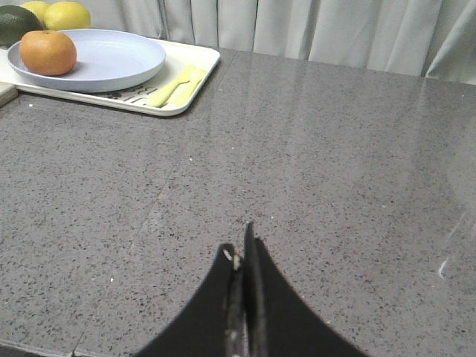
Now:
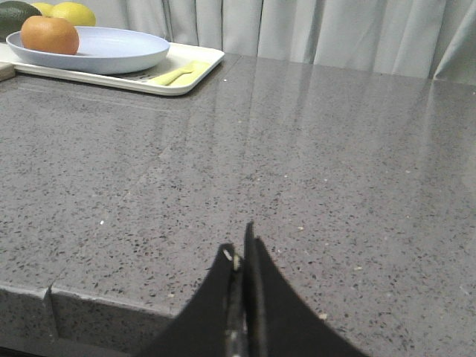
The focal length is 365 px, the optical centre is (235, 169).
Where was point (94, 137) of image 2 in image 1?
[98, 176]
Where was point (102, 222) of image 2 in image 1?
[111, 280]
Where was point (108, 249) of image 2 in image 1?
[118, 309]
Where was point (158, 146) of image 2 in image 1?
[157, 184]
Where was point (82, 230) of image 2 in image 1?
[95, 289]
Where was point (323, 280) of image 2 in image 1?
hidden
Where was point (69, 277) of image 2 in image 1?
[88, 341]
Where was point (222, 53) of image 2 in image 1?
[218, 55]
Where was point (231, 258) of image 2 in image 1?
on the gripper
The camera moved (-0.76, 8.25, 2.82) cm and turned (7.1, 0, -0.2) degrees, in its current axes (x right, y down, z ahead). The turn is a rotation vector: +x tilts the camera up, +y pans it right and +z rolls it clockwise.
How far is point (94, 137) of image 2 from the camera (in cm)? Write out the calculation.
Same point in image 1: (98, 176)
Lens distortion: small
Without the rotation = (98, 176) rotated by (-7.1, 0, 0.2) degrees = (97, 221)
Parallax in y = 221 - 137 = 84 px
Pixels from centre = 221 - 169 = 52 px
Depth = (focal length * move down - pixels from centre * move ahead) / parallax = (365 * 8.25 - 52 * 2.82) / 84 = (3011.25 - 146.64) / 84 = 2864.61 / 84 = 34.1 cm
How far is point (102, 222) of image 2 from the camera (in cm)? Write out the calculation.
Same point in image 1: (111, 280)
Lens distortion: small
Without the rotation = (111, 280) rotated by (-7.1, 0, 0.2) degrees = (105, 331)
Parallax in y = 331 - 222 = 109 px
Pixels from centre = 331 - 169 = 162 px
Depth = (focal length * move down - pixels from centre * move ahead) / parallax = (365 * 8.25 - 162 * 2.82) / 109 = (3011.25 - 456.84) / 109 = 2554.41 / 109 = 23.4 cm
